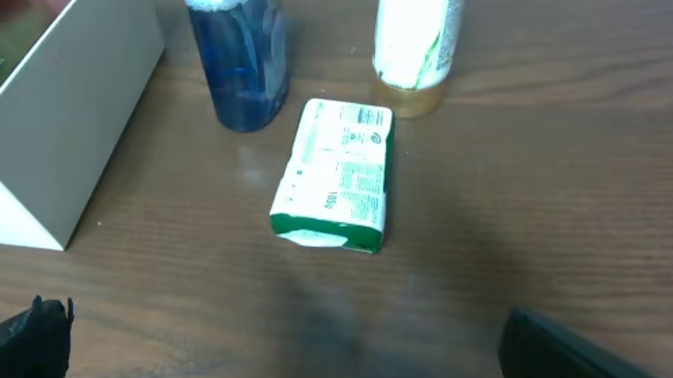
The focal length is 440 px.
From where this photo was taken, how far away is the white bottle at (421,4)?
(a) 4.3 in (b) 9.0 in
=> b
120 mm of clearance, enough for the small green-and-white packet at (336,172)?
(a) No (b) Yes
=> b
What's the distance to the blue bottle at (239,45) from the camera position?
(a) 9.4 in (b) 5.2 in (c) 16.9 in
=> a
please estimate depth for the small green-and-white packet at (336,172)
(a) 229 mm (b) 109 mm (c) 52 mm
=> a
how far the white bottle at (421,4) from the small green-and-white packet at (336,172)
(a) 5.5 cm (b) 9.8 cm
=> b
